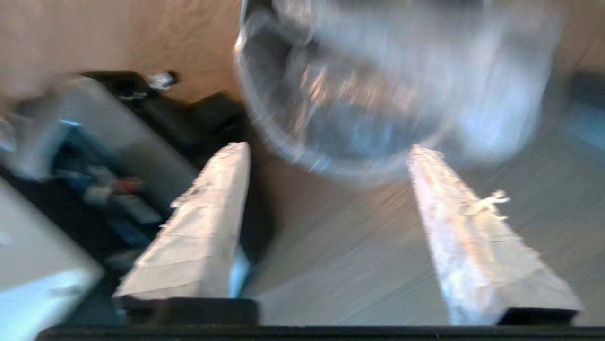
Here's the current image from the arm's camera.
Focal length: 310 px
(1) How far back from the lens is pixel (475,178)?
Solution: Looks like 51.2 cm.
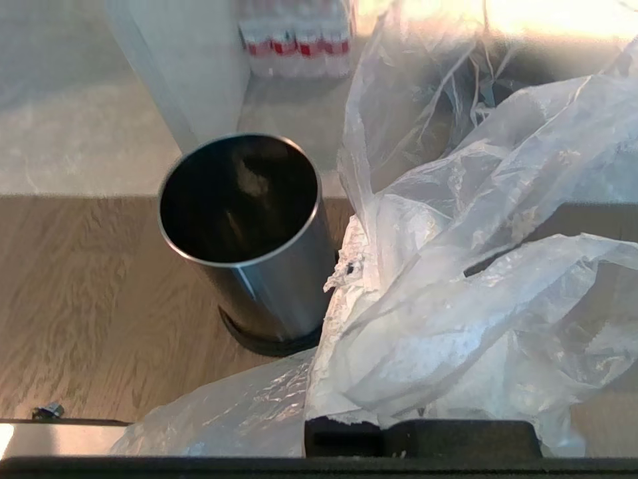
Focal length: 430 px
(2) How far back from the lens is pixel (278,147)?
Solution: Looks like 56.4 cm.
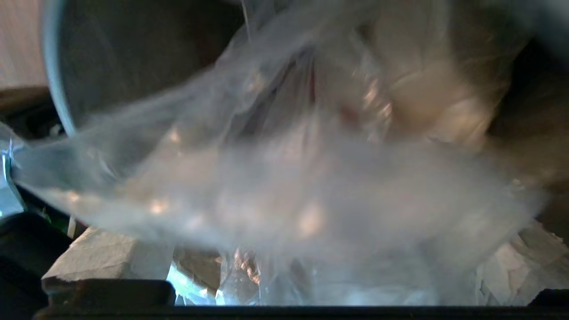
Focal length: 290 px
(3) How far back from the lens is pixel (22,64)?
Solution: Looks like 64.5 cm.
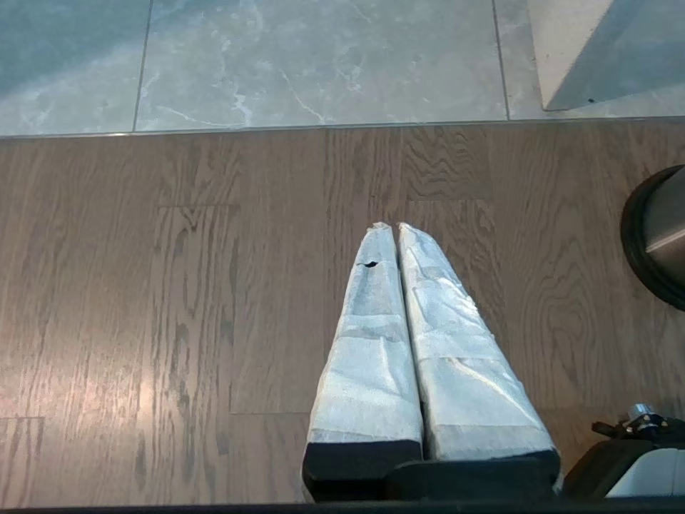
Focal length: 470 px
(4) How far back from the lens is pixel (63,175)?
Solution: Looks like 73.8 cm.
